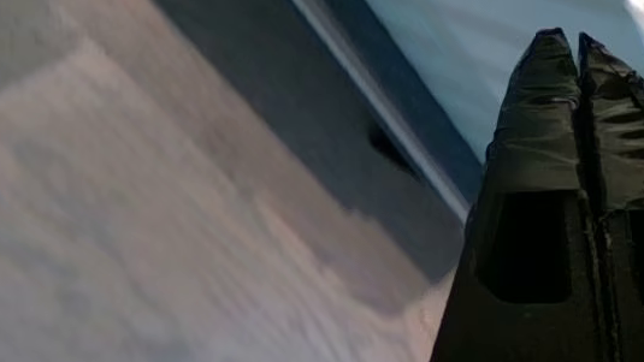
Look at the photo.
Operator: How far is the spot at pixel (181, 12) from me, looking through this camera? (in centimeters)
Robot: 52.1cm
Operator: I need to know if the spot at pixel (179, 75) is closer than 100cm to the camera. True or false?
Robot: True
Operator: Compute the depth of the spot at pixel (118, 220) in camera coordinates. (in centimeters)
Robot: 55.3cm
Operator: What's the range from the camera to the spot at pixel (366, 244)? (in centimeters)
Robot: 63.6cm
Operator: Estimate how far from the lens the spot at pixel (281, 212) is. (in centimeters)
Robot: 59.7cm
Operator: How much is the distance from the spot at pixel (260, 297) to the spot at pixel (281, 212)? (in centimeters)
Robot: 6.8cm
